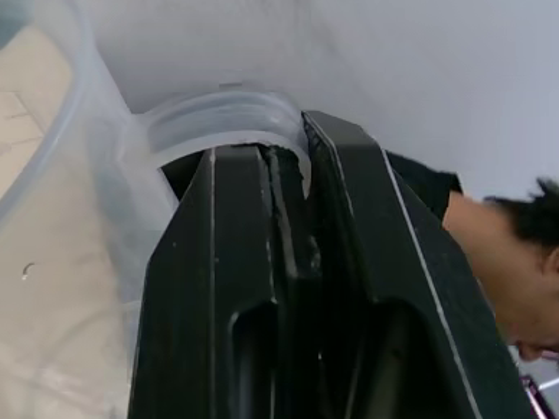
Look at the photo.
1. At what distance from the camera does the spot at pixel (330, 169) appear in cm? Format: JSON
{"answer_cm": 7.2}
2. Find the distance between the spot at pixel (195, 118) and the camera. Measure in cm. Format: JSON
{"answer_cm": 9.0}
3. i need the depth for the spot at pixel (333, 164)
Measure in cm. Format: JSON
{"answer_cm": 7.2}
4. Is the spot at pixel (507, 370) nearer to the point the photo was taken from than the spot at pixel (529, 254)? Format: JSON
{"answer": true}
5. Can you tell how far the spot at pixel (370, 36) is from the camera in cm? Format: JSON
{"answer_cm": 70.2}
6. Is it more than 4 centimeters from the camera to the spot at pixel (200, 185)? Format: JSON
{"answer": true}
7. Report the point-to-point distance between the spot at pixel (333, 164) and the spot at pixel (200, 185). Measure in cm. Format: JSON
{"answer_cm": 1.7}
